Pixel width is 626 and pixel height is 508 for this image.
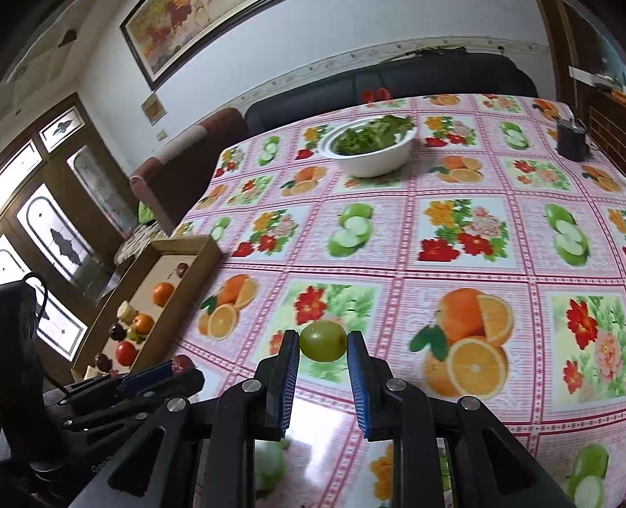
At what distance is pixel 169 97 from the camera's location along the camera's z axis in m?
1.747

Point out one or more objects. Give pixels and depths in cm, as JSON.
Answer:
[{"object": "green grape", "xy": [324, 341], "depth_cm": 11.7}]

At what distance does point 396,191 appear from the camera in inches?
11.82

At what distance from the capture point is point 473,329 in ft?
0.501

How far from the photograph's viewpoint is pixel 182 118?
191.2 centimetres

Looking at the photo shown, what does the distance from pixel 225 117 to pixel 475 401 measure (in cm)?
202.6

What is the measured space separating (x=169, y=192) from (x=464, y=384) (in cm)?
155.5

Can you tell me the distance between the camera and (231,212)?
0.440 m

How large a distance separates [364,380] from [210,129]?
72.19 inches

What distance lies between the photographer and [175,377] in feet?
0.455

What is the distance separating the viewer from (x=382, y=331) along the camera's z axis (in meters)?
0.184

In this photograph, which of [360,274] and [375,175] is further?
[375,175]

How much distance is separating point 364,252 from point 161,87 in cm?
260.5

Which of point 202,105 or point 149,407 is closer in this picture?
point 149,407

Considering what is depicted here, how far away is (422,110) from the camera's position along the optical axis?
39.3cm

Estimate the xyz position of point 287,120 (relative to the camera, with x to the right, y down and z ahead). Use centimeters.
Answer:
(-16.9, -85.9, 144.8)

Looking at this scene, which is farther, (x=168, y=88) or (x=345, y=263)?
(x=168, y=88)

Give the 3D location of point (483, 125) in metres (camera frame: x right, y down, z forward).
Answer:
(0.299, -0.237, 0.328)
